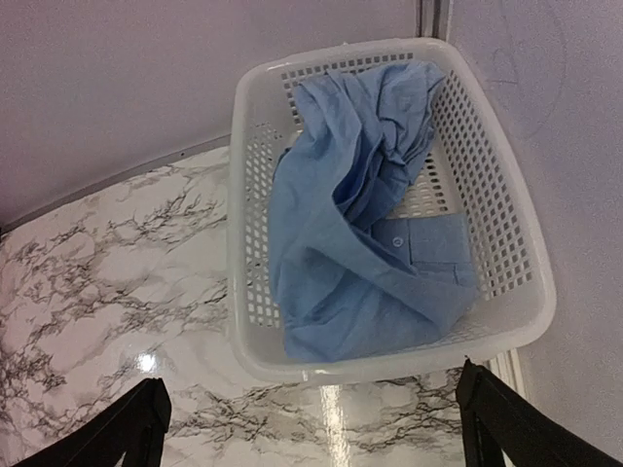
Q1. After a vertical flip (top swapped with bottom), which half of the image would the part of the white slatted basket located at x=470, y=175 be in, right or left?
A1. Right

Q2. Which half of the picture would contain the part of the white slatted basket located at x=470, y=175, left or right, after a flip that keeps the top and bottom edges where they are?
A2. Left

